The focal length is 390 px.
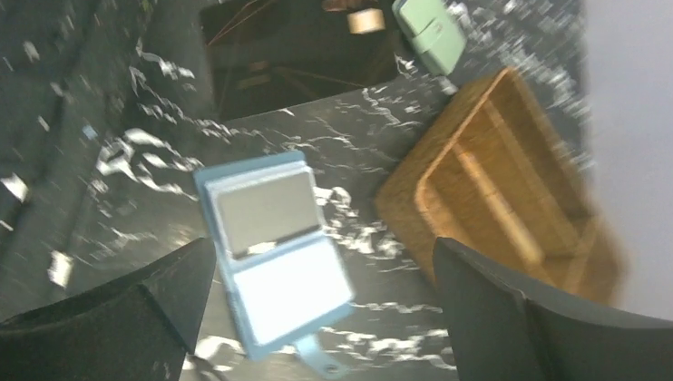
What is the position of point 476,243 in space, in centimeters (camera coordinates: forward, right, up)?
(47.4, 16.8, -6.4)

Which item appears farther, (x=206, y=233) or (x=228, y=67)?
(x=206, y=233)

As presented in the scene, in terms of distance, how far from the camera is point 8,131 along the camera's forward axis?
0.831 ft

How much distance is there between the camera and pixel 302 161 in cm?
35.5

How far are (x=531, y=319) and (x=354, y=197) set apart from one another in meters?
0.319

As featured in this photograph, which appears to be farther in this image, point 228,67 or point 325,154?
point 325,154

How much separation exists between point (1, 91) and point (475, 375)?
0.321 metres

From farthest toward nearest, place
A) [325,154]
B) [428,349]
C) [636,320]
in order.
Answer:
1. [428,349]
2. [325,154]
3. [636,320]

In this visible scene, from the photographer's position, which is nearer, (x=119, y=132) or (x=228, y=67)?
(x=228, y=67)

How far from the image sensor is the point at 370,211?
404mm

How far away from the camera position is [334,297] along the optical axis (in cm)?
34.2

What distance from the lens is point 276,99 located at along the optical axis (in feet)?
0.573

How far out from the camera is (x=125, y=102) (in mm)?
294

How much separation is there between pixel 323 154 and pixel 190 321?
0.276 m

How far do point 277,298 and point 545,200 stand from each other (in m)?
0.362

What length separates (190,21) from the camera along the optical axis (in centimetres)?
33.3

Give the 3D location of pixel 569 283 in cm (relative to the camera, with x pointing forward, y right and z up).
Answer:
(48.5, 28.7, -11.5)

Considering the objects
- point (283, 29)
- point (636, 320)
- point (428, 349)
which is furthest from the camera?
point (428, 349)

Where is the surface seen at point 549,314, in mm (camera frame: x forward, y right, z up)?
(73, 40, -23)

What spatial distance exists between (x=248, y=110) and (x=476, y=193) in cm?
31.5

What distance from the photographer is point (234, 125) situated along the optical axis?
339mm

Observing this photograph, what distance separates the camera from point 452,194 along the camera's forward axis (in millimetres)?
447
